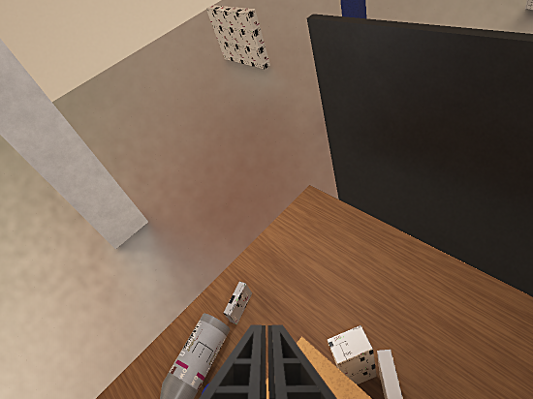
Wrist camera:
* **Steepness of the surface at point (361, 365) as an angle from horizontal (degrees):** 90
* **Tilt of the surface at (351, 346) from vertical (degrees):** 90
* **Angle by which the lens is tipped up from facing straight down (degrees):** 43
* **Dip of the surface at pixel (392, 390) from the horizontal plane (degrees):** 0
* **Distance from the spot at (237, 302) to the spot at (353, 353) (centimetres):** 27
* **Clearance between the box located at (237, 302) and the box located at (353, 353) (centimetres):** 21
